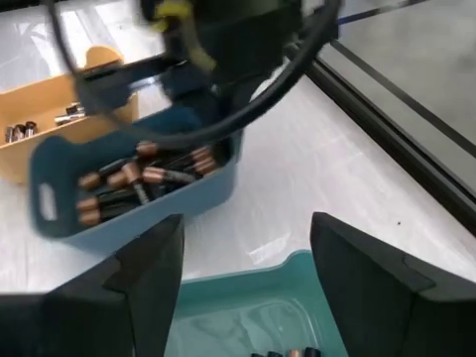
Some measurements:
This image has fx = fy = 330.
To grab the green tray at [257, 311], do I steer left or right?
Pretty sure it's right.
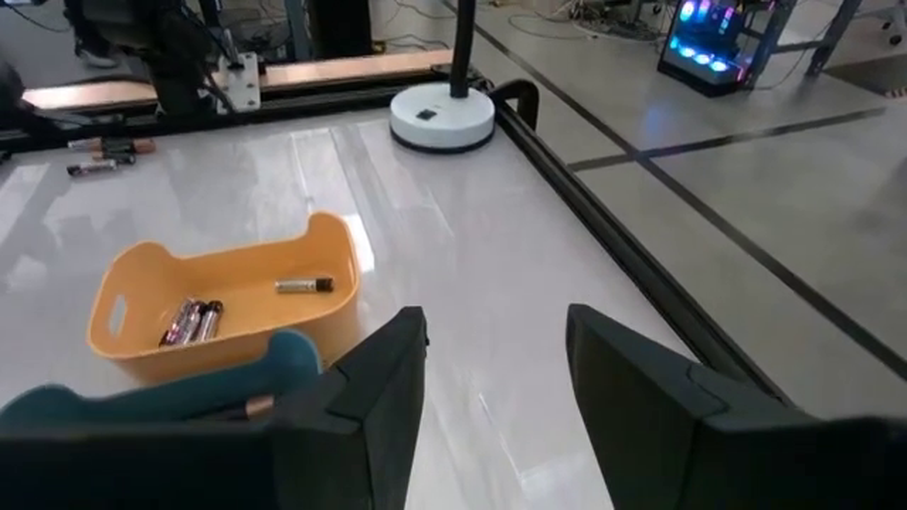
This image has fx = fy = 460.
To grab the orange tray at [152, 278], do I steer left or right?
Pretty sure it's left.
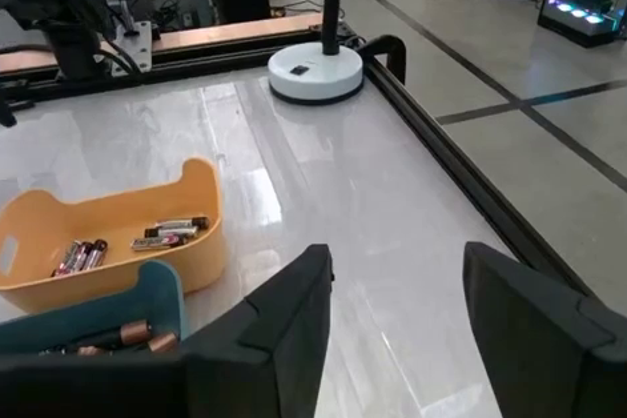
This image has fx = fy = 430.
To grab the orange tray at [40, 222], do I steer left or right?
Pretty sure it's left.
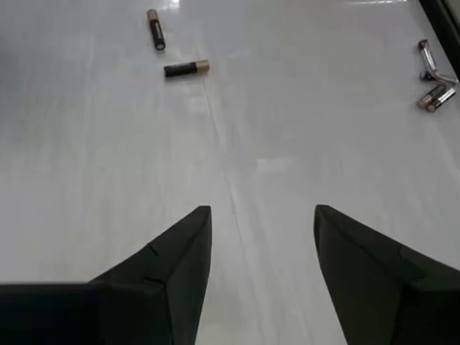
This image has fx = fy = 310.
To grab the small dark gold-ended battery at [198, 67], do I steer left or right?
Pretty sure it's left.
